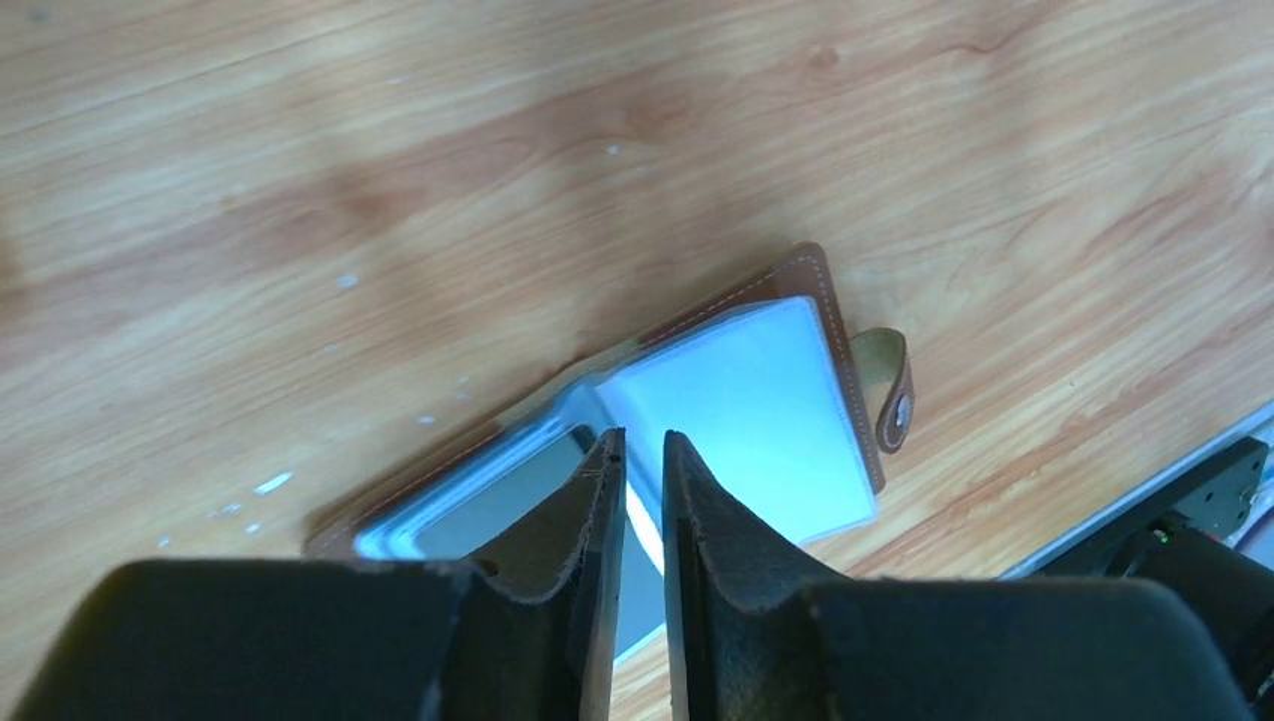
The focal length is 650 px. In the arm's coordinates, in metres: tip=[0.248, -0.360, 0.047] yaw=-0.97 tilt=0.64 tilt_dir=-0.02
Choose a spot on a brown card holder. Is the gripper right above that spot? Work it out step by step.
Brown card holder: pixel (869, 356)
Where the gripper would land: (605, 401)
Gap right in the image ≈ 0.098 m
Gap up in the image ≈ -0.004 m
Image right, in the arm's axes = (cos(yaw), sin(yaw)) = (cos(-0.97), sin(-0.97)) = (0.565, -0.825)
Image up, in the arm's axes = (-sin(yaw), cos(yaw)) = (0.825, 0.565)
Move = gap right * image right + gap up * image up = 0.098 * (0.565, -0.825) + (-0.004) * (0.825, 0.565) = (0.052, -0.083) m
New position = tip + move = (0.248, -0.360) + (0.052, -0.083) = (0.300, -0.443) m
Length of the move = sqrt(0.052^2 + (-0.083)^2) = 0.098 m
Lined up (within 0.02 m)? 0.098 >= 0.02, so no
